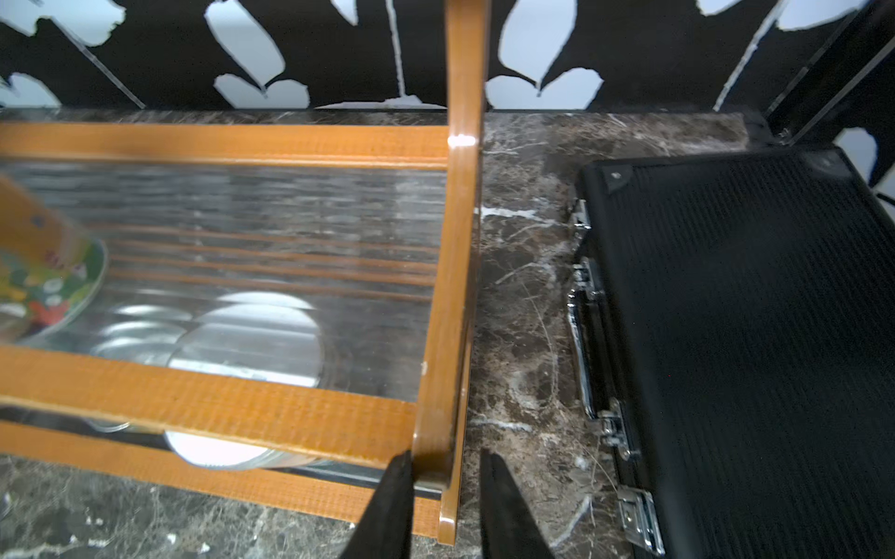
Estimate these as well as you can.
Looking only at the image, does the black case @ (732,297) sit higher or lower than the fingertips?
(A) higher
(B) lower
A
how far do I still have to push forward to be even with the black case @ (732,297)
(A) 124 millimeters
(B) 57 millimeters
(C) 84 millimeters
A
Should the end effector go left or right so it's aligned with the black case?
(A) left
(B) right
B
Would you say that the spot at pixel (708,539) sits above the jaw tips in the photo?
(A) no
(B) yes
A
